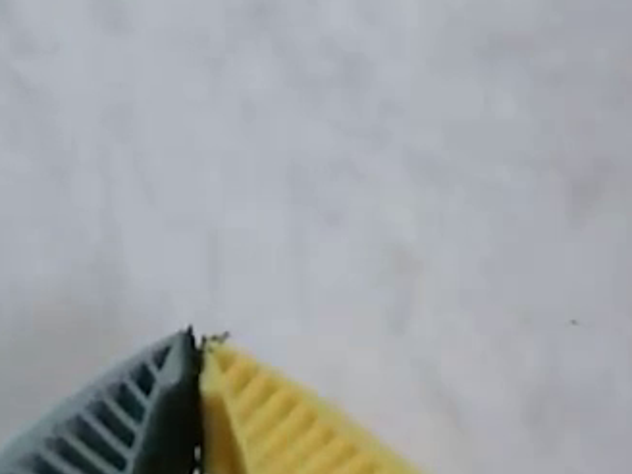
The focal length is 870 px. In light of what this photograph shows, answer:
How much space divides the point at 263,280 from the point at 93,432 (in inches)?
2.32

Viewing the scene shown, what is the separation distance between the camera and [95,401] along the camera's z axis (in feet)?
0.36

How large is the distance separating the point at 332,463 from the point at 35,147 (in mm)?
97

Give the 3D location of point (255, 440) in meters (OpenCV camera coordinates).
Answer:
(-0.008, 0.025, 0.108)

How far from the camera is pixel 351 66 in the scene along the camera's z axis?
168mm

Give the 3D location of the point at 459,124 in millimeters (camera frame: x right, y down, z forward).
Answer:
(27, -21, 163)

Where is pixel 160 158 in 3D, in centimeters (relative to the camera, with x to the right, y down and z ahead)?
(-3.0, -1.5, 16.6)

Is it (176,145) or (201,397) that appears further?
(176,145)

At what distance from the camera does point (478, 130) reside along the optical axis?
163 millimetres

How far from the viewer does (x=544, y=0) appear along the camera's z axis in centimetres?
16.8

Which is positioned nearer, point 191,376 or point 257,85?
point 191,376

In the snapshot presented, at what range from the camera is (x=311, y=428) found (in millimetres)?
110

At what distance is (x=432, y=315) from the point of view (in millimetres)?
155

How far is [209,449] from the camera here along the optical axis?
0.388ft

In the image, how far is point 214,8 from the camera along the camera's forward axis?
0.567ft

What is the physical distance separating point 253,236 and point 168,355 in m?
0.04

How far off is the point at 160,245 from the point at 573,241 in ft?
0.24

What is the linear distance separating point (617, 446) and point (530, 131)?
56 millimetres

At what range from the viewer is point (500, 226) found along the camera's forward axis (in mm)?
158

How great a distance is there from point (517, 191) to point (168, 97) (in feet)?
0.23

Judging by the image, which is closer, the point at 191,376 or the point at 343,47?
the point at 191,376
